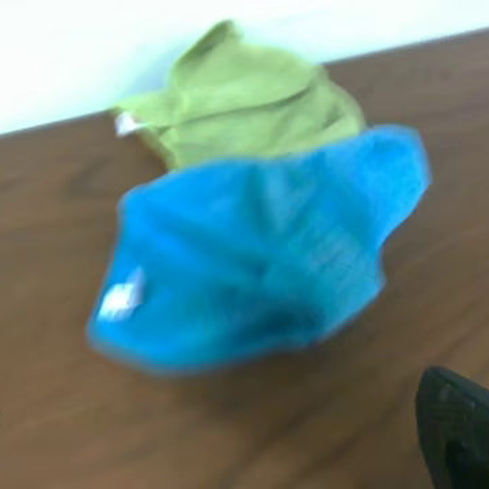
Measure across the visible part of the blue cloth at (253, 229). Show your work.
Real span ~ 13.0 cm
Edges: (237, 157), (280, 350)
Span in the image = sqrt((280 - 237)**2 + (350 - 157)**2) = 198 px
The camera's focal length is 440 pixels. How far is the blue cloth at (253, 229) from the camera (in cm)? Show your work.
Depth = focal length * real span / span in the image = 440 * 13.0 / 198 = 28.9 cm
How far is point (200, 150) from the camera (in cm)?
33.7
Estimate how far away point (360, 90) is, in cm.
40.8
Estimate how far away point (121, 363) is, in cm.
26.7
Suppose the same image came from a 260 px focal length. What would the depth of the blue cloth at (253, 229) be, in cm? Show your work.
Depth = focal length * real span / span in the image = 260 * 13.0 / 198 = 17.1 cm
